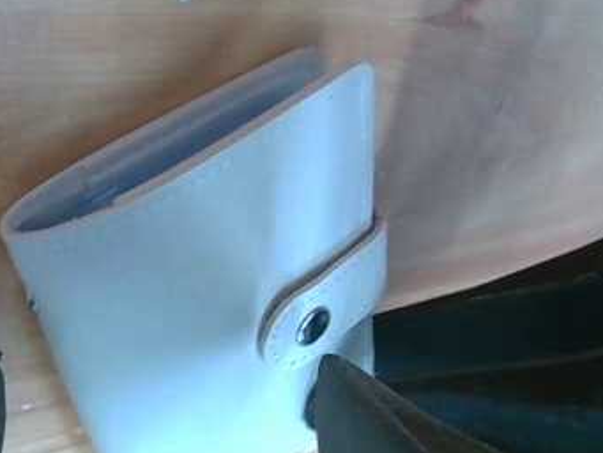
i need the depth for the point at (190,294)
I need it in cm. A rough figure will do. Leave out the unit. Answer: 15
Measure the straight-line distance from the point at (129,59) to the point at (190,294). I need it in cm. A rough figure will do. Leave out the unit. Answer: 5
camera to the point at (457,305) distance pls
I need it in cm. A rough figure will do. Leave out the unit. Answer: 19
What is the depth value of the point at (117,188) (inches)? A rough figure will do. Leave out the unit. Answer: 5
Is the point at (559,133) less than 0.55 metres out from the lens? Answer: yes
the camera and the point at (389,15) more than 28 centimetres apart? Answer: no
